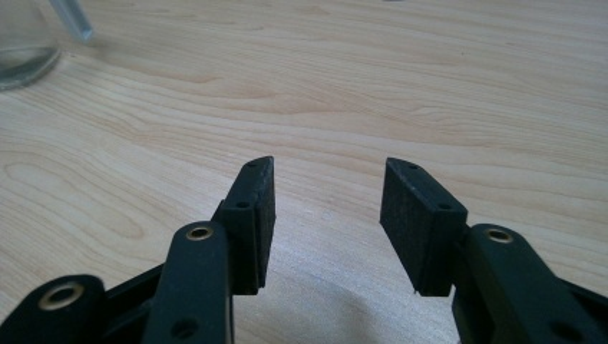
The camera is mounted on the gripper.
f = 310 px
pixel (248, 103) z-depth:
22.6 cm
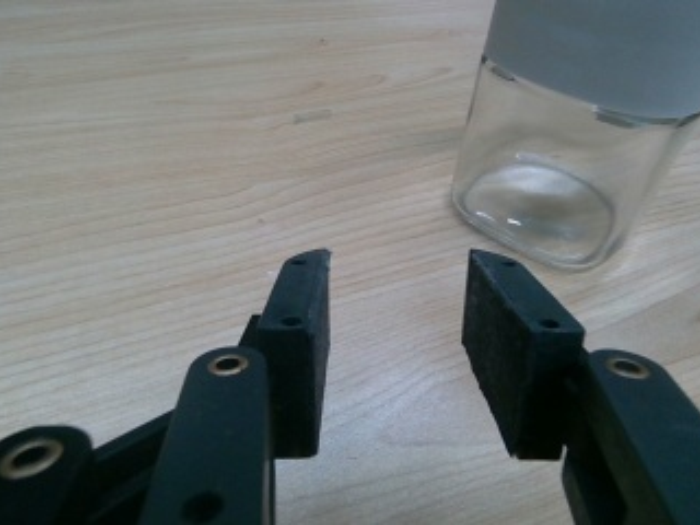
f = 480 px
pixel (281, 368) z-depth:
7.8 cm
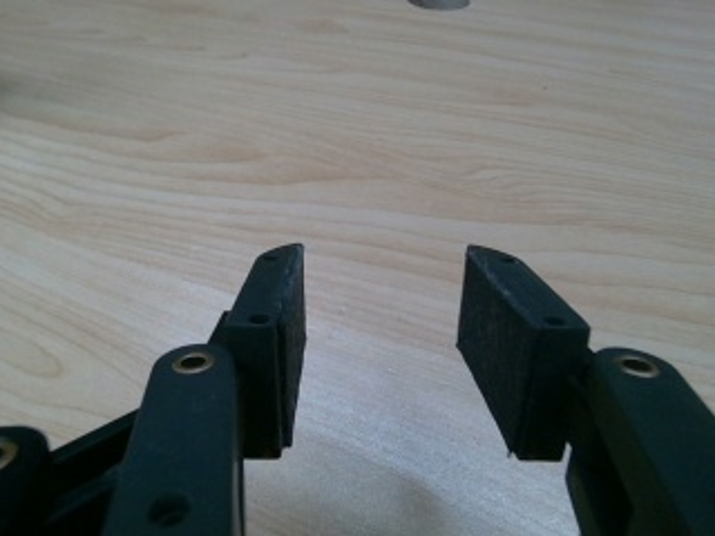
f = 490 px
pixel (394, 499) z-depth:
13.3 cm
